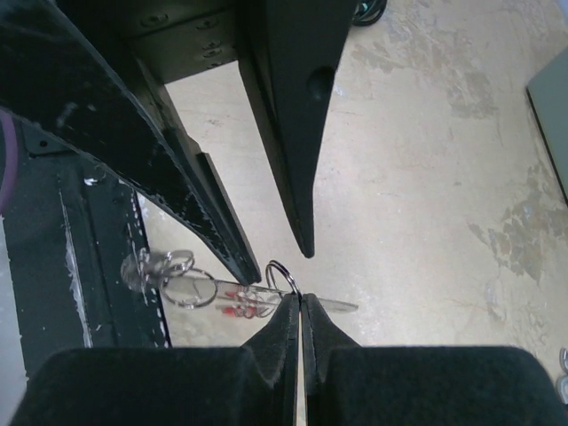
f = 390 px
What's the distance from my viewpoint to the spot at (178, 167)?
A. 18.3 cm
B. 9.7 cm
B
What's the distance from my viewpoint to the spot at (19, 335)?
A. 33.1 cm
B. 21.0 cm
A
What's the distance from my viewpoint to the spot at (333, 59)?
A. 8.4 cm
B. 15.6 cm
A
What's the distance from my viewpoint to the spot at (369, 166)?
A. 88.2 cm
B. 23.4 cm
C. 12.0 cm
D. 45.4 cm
D
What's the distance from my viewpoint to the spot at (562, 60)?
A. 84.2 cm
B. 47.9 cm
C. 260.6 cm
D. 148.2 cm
B
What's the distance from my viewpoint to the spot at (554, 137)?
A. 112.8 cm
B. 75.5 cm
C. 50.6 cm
C
